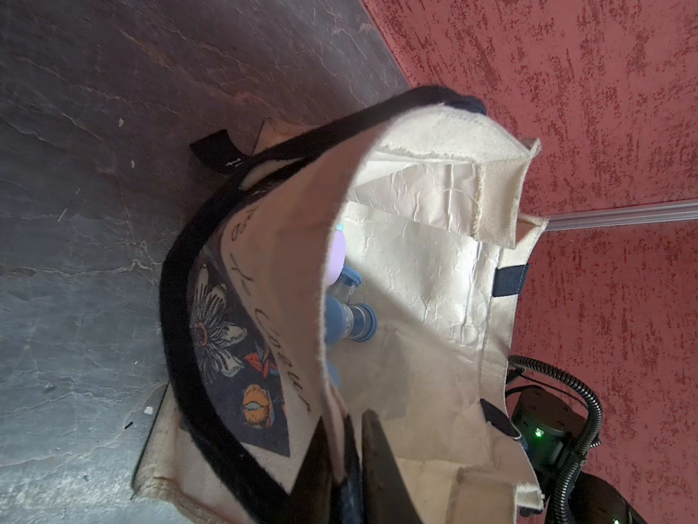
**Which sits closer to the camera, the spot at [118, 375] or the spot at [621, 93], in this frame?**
The spot at [118, 375]

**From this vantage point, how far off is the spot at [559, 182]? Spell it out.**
Seventy-three centimetres

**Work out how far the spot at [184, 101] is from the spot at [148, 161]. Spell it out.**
Six centimetres

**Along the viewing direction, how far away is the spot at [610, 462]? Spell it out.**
Sixty-four centimetres

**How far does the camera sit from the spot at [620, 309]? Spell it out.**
Seventy-two centimetres

